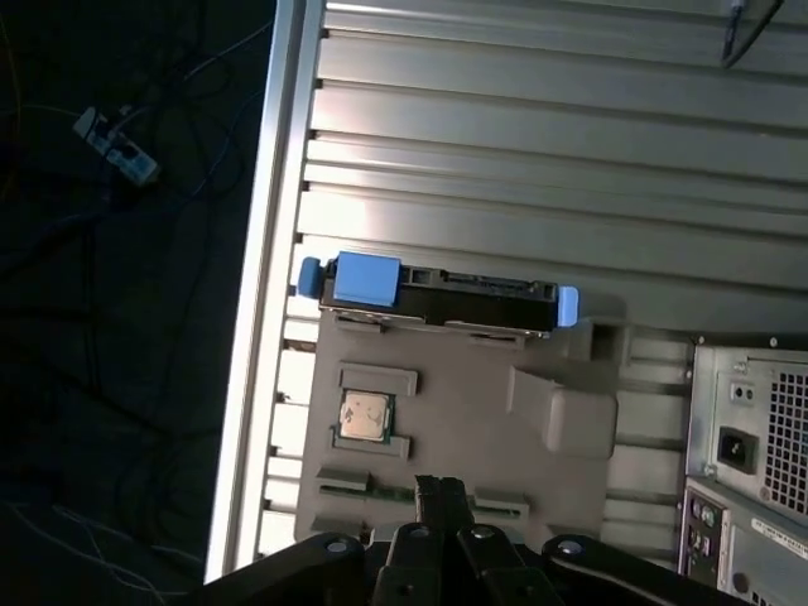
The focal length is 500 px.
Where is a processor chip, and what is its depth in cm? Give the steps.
Location: (362, 410)
Edge pixels: (339, 413), (388, 418)
Size in pixels = sqrt((388 - 339)^2 + (418 - 413)^2) = 49 px
Physical size ≈ 3.5 cm
Distance = focal length * physical size / size in pixels = 500 * 3.5 / 49 = 35.7 cm
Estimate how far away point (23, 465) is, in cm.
119.2
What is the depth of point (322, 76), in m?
0.377
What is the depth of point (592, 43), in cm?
37.1
